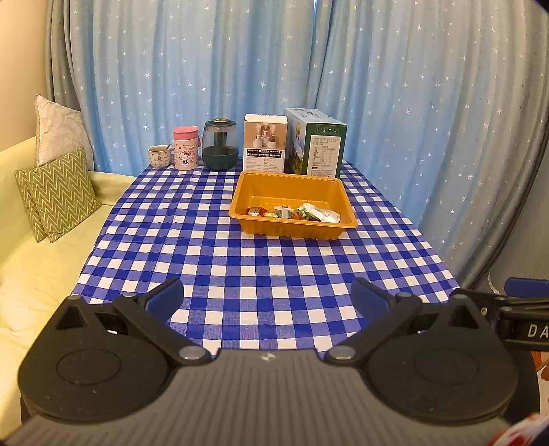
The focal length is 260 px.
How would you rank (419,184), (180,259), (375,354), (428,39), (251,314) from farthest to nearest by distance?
(419,184) > (428,39) > (180,259) > (251,314) > (375,354)

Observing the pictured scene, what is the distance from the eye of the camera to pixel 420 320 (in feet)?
0.248

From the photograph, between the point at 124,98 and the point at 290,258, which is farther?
the point at 124,98

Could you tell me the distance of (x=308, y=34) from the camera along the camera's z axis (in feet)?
2.523

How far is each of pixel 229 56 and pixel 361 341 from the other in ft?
3.574

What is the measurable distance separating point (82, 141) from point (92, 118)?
0.144 metres

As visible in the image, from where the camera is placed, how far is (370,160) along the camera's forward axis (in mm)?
1048

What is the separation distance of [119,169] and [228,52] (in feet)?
2.952

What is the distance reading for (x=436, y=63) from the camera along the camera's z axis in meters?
0.741

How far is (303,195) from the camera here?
697 millimetres

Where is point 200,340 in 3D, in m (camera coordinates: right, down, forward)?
(-0.101, 0.187, 0.347)

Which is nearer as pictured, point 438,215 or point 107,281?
point 107,281

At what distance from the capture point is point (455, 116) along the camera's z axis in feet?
2.796

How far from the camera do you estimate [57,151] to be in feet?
3.092

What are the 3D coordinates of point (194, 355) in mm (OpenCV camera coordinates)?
(-19, 36, 58)

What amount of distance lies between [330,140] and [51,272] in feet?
3.908

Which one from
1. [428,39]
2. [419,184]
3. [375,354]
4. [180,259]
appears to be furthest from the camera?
[419,184]

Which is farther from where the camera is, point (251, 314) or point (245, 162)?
point (245, 162)

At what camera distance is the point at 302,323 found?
1.267 feet

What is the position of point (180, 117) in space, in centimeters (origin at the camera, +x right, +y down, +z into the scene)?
(-40.3, -46.0, 107.5)

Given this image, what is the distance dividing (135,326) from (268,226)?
48.3cm

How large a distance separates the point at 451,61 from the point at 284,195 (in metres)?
0.944

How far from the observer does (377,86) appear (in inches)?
34.18
